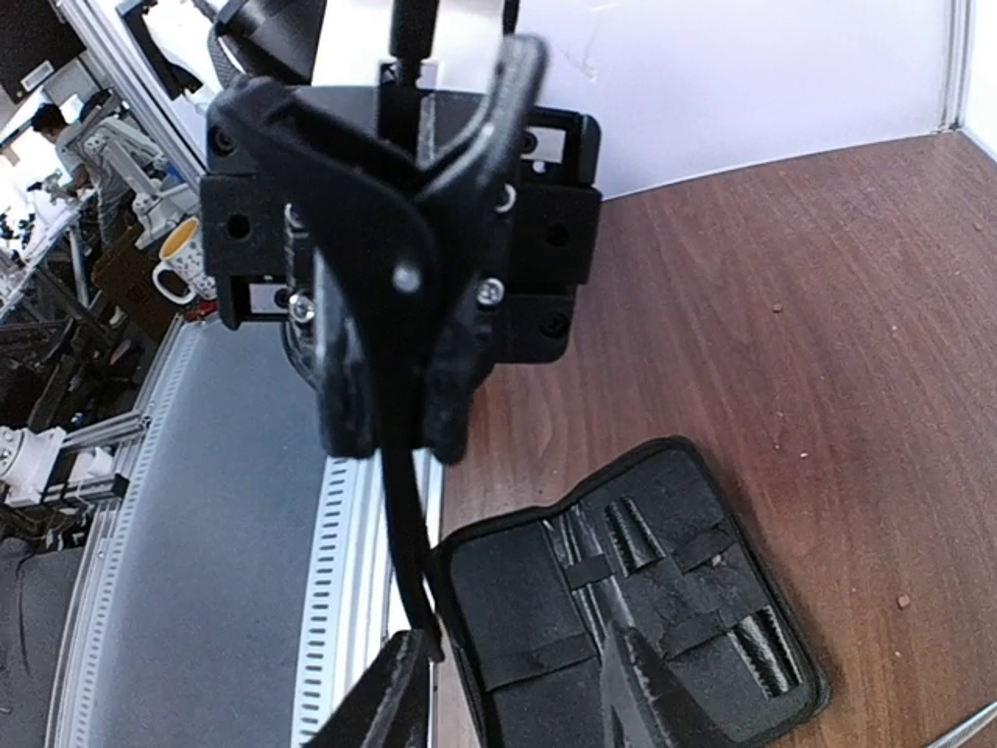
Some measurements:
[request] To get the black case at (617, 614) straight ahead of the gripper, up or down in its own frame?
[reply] Shift down.
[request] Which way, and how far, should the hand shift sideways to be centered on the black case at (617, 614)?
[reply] Best guess: 3 in right.
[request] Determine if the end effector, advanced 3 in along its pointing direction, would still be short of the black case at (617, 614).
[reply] Yes
